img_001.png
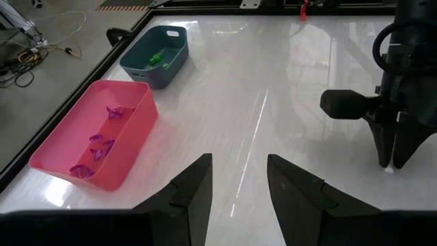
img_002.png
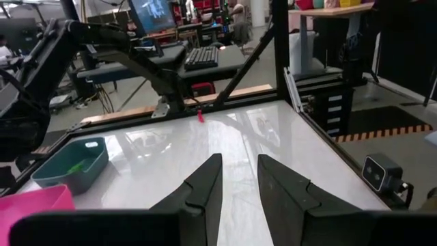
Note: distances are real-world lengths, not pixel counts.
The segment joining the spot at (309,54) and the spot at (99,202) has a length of 3.46 m.
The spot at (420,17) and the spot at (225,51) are 2.29 m apart.
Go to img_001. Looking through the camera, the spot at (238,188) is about 0.31 m away.
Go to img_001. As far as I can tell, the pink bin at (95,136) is 0.40 m from the camera.
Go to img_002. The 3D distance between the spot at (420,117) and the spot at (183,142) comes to 2.37 m.
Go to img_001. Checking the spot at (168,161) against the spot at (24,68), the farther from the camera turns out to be the spot at (24,68).
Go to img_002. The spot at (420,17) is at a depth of 2.23 m.
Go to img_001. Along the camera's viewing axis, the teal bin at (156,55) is 0.52 m out.
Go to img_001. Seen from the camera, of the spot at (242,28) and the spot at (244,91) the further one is the spot at (242,28).
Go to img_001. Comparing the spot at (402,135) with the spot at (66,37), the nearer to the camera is the spot at (402,135).
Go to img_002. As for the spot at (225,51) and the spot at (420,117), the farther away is the spot at (420,117).
